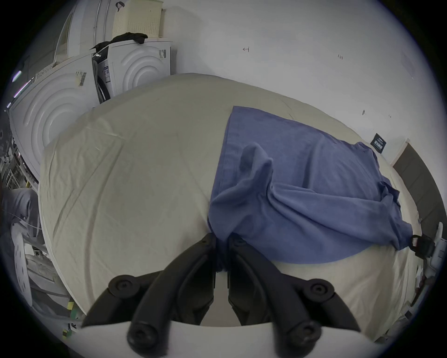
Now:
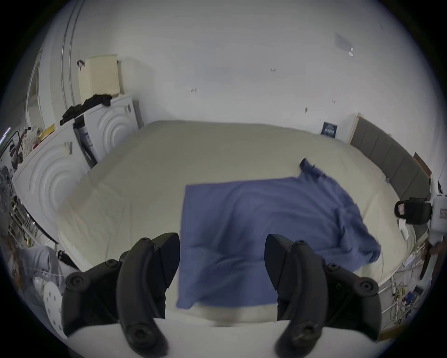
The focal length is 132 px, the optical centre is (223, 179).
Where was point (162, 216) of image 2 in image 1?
[167, 176]
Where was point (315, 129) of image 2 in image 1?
[365, 136]
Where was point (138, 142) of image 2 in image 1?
[166, 84]
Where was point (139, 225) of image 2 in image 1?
[117, 182]
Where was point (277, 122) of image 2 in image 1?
[331, 112]
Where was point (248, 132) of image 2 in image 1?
[305, 109]
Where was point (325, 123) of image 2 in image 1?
[376, 134]
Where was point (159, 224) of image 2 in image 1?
[155, 191]
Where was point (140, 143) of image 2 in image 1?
[168, 85]
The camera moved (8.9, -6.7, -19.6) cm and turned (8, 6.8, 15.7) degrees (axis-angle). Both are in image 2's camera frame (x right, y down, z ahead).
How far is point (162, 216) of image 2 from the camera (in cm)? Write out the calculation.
In image 1: (167, 176)
Lens distortion: too large to triangulate
Depth by eye ≈ 35.2 cm
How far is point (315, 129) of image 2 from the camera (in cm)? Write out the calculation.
In image 1: (365, 136)
Lens distortion: too large to triangulate
Depth by eye ≈ 99.3 cm
